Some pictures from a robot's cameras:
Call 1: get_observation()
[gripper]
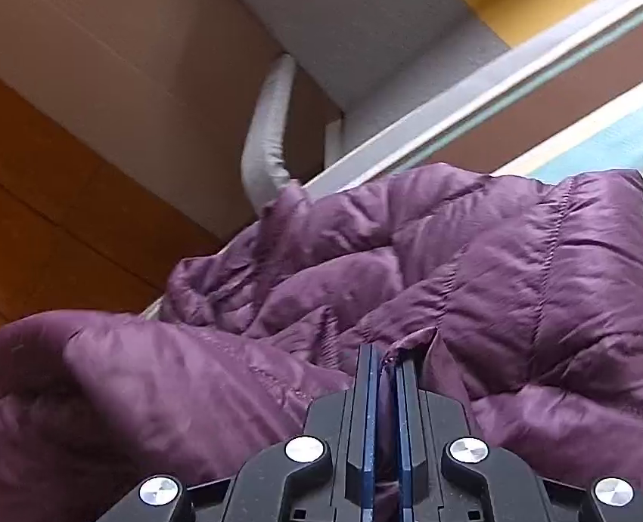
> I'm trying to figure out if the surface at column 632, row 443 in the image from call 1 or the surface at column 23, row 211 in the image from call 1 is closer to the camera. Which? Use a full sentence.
Of the surface at column 23, row 211 in the image from call 1 and the surface at column 632, row 443 in the image from call 1, the one nearer the lens is the surface at column 632, row 443 in the image from call 1.
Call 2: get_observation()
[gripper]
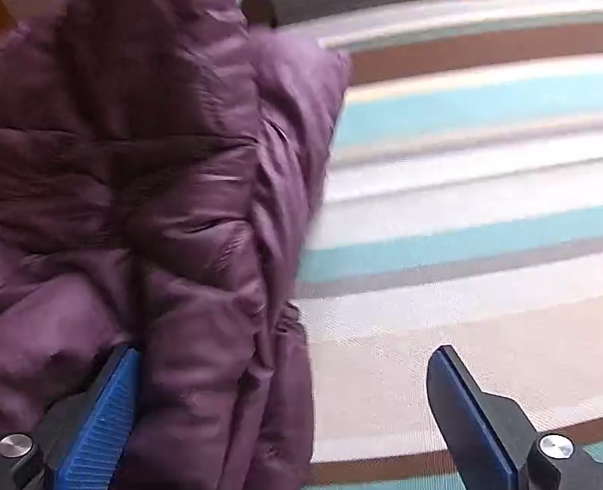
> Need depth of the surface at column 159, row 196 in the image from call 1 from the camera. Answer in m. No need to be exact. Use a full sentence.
From the lens, the surface at column 159, row 196 in the image from call 1 is about 1.72 metres away.
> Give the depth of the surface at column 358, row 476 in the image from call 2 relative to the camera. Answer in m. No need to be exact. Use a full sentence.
The z-distance from the camera to the surface at column 358, row 476 in the image from call 2 is 0.14 metres.
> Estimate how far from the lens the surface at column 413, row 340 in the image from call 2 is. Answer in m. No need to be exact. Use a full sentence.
Looking through the camera, the surface at column 413, row 340 in the image from call 2 is about 0.18 metres away.
